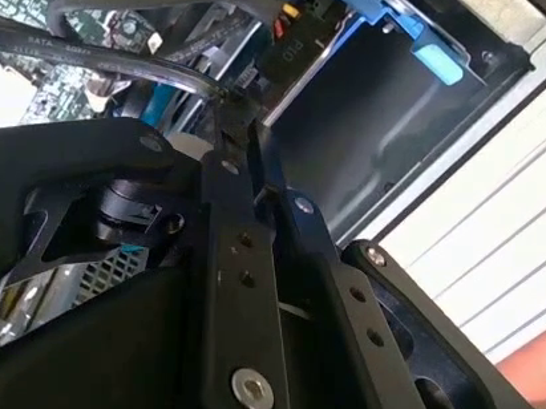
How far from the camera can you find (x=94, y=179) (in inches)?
3.70

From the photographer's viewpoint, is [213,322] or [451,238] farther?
[451,238]

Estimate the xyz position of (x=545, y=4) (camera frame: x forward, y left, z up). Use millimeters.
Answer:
(142, -72, 53)

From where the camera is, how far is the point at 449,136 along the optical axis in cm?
17.1

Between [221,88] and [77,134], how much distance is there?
0.059 meters

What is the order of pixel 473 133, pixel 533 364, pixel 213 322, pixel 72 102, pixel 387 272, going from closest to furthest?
pixel 213 322
pixel 387 272
pixel 473 133
pixel 72 102
pixel 533 364

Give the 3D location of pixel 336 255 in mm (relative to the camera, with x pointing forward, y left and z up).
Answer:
(110, -13, -10)

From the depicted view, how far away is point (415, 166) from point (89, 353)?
0.136 metres

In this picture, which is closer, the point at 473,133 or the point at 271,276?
the point at 271,276

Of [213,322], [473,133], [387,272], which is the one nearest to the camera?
[213,322]

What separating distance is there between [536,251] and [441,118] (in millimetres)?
268

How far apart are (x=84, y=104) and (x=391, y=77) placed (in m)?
0.179

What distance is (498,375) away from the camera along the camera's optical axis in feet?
0.324

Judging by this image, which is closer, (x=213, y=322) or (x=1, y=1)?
(x=213, y=322)

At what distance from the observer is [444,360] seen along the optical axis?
0.329 ft

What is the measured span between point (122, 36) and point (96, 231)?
211 millimetres

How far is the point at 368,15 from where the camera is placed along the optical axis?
150mm

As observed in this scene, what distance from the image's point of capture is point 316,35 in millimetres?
151

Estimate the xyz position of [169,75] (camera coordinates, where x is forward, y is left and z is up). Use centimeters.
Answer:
(14.4, 2.9, 3.7)

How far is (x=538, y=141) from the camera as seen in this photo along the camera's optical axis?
1.165ft

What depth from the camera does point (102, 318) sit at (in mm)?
73

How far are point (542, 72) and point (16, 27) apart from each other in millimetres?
146

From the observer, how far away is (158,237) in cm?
11.0
